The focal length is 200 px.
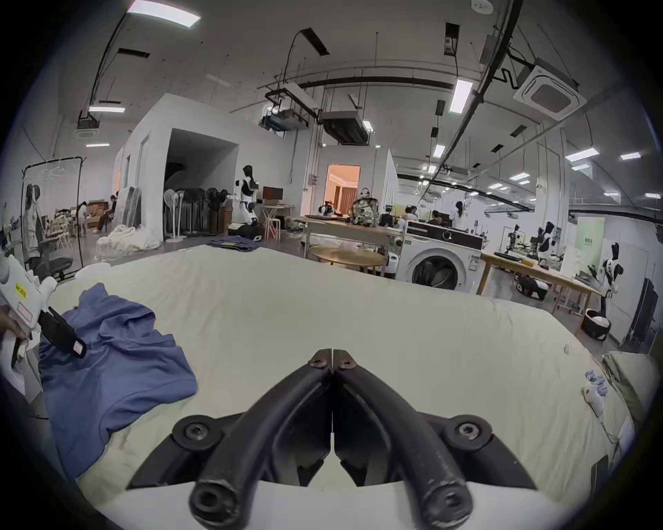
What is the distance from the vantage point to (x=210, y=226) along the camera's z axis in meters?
4.222

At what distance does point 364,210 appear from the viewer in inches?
62.73

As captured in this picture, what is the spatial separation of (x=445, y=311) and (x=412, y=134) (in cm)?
865.6

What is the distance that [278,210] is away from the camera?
5738mm

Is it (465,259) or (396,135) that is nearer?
(465,259)

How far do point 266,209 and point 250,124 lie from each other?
2.587 meters

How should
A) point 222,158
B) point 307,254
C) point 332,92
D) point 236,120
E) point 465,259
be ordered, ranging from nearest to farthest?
point 465,259, point 307,254, point 236,120, point 222,158, point 332,92

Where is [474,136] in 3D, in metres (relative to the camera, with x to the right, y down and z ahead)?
(5.897, -5.324, 5.495)

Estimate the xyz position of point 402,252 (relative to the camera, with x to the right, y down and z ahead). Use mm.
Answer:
(512, -88, 1346)

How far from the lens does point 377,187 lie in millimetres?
5901

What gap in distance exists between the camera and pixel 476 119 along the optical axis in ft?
14.648

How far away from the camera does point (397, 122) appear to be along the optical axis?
644.3 cm

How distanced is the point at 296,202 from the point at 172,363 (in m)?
6.286

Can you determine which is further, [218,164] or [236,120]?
[218,164]

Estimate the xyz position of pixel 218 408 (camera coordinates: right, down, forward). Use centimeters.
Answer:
(-17.1, 21.7, 21.1)

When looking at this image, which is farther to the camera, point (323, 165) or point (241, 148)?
point (323, 165)

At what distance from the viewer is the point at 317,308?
0.555 m

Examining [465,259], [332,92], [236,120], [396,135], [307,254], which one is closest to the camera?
[465,259]

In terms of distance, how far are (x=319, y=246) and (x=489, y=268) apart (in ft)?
5.250

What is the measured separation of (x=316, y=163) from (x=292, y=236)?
119.48 inches

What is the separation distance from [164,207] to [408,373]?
4.775 metres

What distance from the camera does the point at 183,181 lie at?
5.023 meters

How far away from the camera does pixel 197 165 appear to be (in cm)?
470.6
